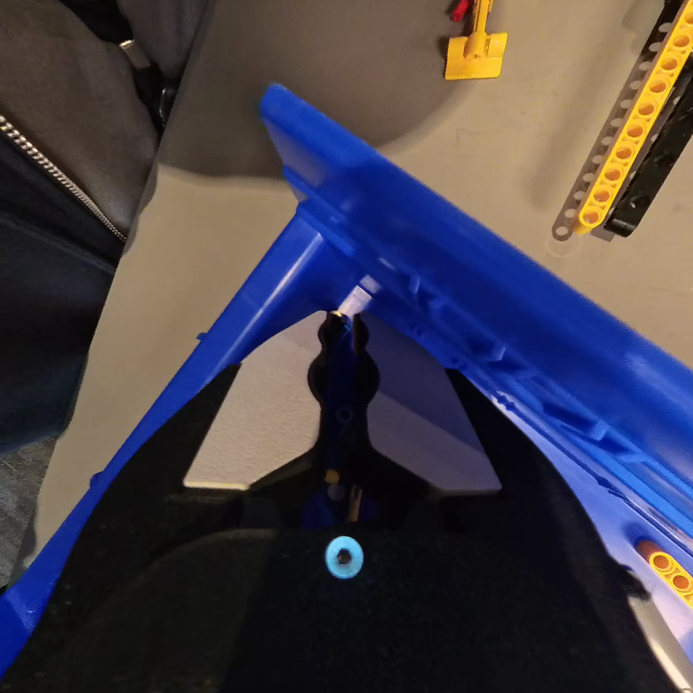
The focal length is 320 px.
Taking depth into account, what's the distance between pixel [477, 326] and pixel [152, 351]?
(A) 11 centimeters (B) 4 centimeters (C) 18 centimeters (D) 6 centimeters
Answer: (C) 18 centimeters
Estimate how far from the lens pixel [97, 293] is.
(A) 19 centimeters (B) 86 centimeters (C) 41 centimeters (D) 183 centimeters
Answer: (A) 19 centimeters
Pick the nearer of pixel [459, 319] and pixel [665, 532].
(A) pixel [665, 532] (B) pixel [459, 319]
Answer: (B) pixel [459, 319]
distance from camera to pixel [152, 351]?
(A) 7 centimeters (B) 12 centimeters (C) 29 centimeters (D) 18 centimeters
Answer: (D) 18 centimeters
